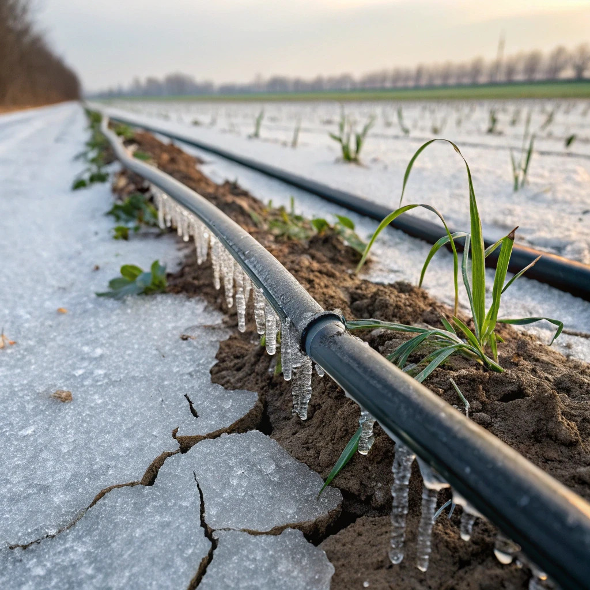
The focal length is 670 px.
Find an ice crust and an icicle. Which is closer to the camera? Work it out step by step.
Ice crust: at (256, 484), depth ≈ 51.1 cm
Icicle: at (400, 499), depth ≈ 41.2 cm
Depths: 41.2 < 51.1
Closer to the camera: icicle
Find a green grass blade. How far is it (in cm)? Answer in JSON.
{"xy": [473, 235], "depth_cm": 54.6}
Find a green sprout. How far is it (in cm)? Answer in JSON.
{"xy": [473, 291], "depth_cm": 55.1}
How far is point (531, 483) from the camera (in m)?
0.349
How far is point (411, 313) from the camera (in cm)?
66.8
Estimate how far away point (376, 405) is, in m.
0.407
